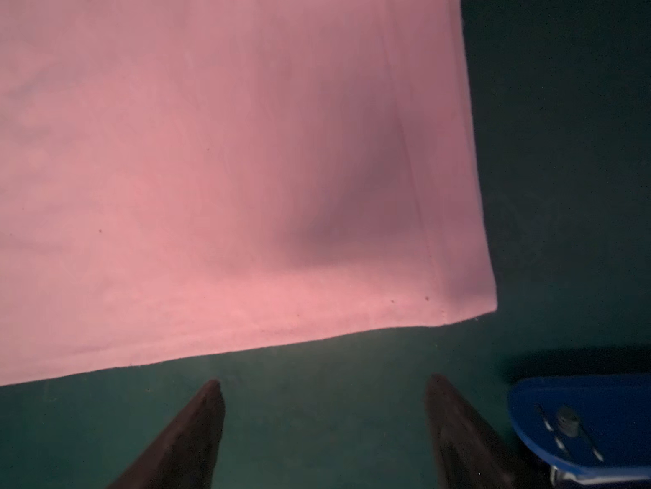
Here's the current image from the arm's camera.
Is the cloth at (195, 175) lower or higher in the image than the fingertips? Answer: higher
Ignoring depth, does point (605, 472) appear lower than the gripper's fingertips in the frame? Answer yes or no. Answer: yes
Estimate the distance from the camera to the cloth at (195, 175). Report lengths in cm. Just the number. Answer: 12.3
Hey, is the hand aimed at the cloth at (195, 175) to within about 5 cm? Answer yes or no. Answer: no
